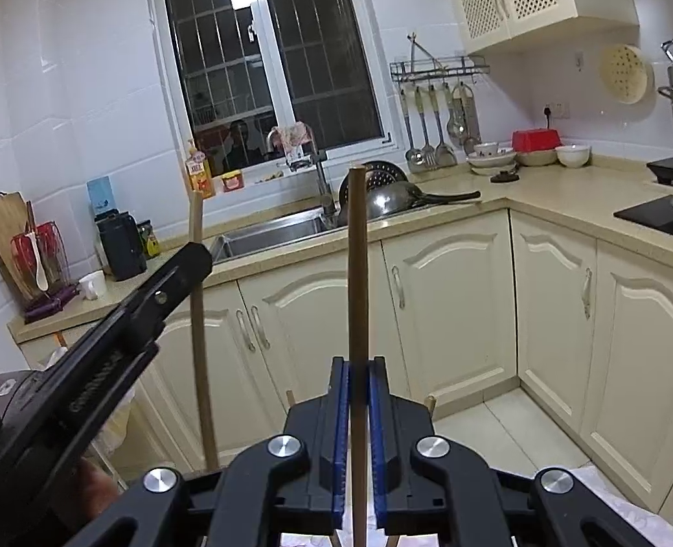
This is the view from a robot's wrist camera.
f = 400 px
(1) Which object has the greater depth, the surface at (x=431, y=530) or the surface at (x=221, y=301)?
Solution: The surface at (x=221, y=301).
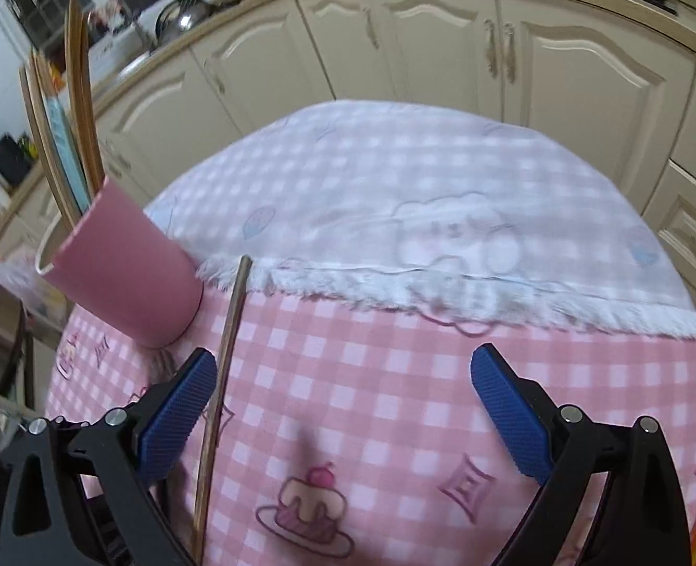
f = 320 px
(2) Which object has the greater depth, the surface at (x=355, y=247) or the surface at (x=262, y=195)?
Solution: The surface at (x=262, y=195).
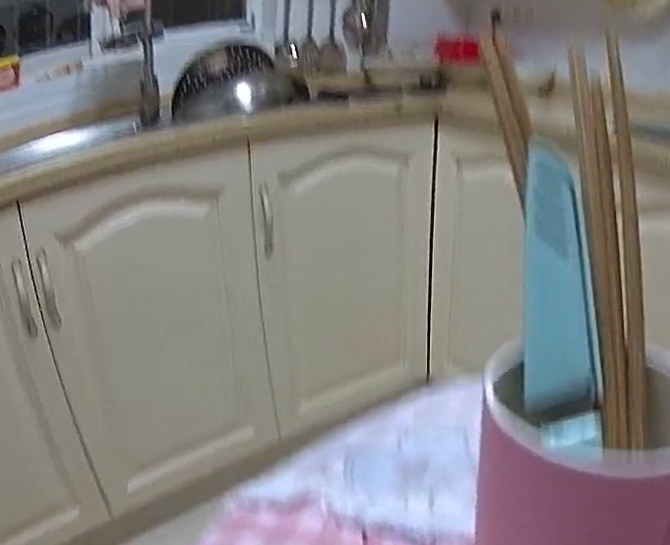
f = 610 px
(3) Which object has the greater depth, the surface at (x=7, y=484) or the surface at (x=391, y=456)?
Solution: The surface at (x=7, y=484).
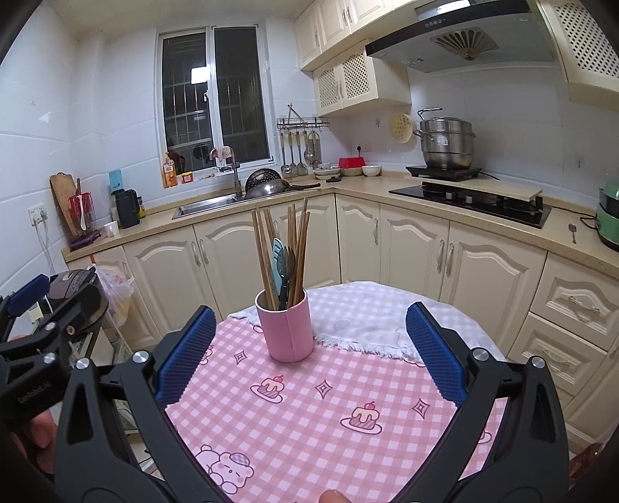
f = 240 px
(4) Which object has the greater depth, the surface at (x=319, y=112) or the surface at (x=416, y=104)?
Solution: The surface at (x=319, y=112).
